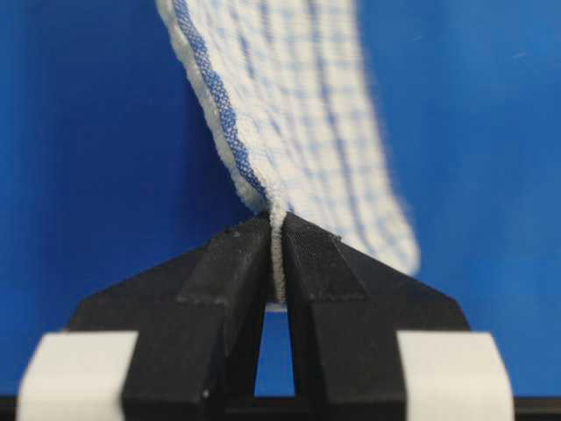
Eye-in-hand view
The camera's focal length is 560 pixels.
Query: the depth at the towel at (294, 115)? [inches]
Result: 9.8 in.
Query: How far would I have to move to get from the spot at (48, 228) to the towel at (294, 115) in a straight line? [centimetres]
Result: 11.9 cm.
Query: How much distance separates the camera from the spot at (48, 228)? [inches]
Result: 9.6 in.
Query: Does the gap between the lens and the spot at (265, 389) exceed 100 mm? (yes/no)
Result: Yes.
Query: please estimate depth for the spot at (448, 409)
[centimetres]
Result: 6.9 cm.
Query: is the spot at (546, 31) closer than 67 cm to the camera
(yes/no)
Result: Yes.
